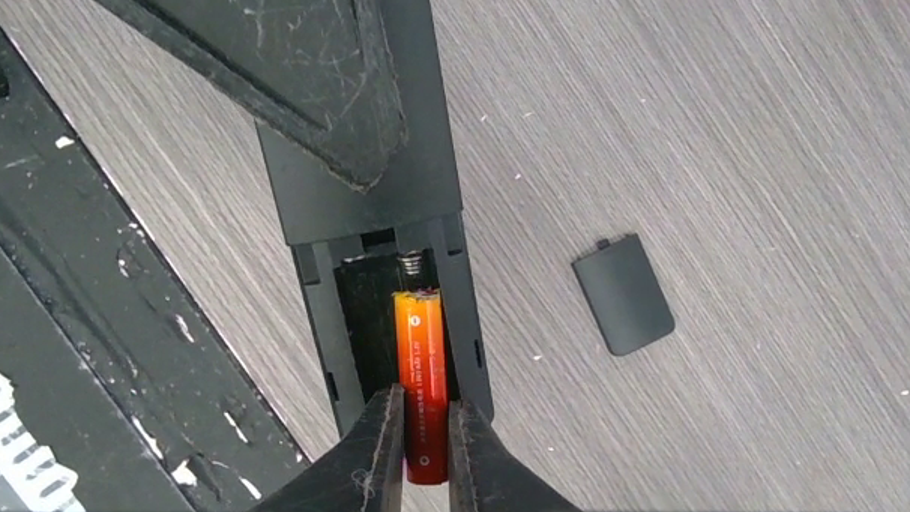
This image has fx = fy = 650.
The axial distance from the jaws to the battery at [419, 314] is 0.7 cm.
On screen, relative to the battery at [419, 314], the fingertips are lower.
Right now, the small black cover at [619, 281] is 21.8 cm from the gripper tips.
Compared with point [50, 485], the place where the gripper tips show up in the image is higher.
